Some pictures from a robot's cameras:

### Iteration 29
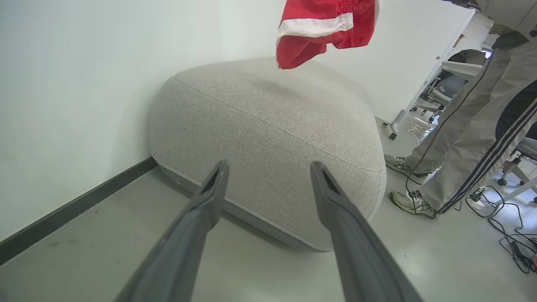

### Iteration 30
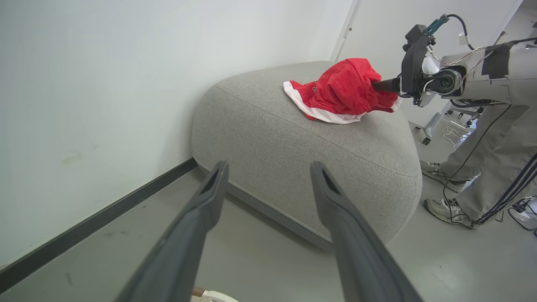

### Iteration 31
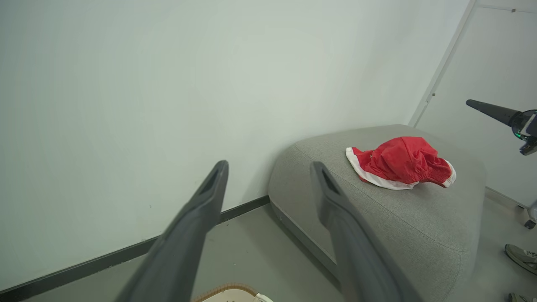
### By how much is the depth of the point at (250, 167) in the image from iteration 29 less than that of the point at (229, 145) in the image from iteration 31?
0.166 m

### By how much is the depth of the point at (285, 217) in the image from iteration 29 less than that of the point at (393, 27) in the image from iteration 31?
0.358 m

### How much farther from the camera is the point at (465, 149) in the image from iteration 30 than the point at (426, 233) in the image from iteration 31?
0.578 m

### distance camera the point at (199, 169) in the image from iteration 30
about 0.705 m

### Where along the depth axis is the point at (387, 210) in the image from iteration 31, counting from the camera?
about 0.482 m

